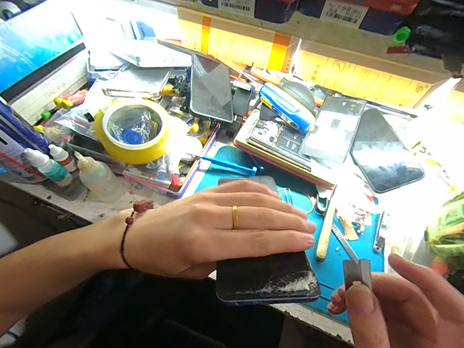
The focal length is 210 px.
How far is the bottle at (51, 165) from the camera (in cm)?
30.1
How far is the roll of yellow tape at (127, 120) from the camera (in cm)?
32.5
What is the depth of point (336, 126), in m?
0.37
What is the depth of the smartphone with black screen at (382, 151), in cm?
35.8
